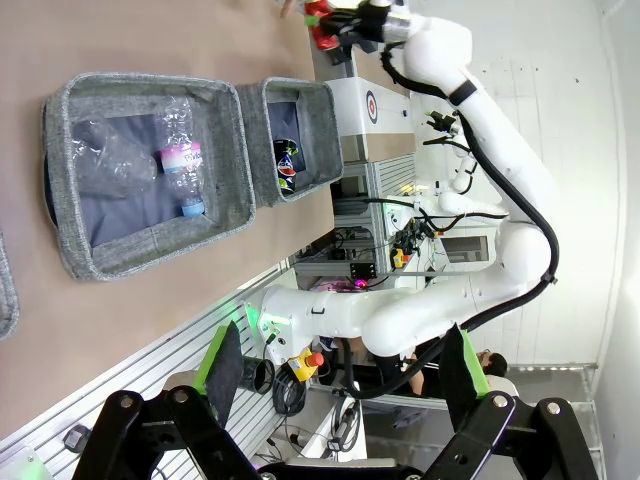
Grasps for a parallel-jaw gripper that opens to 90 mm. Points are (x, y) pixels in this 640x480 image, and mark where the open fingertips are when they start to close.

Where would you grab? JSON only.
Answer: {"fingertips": [[163, 130], [167, 193]]}

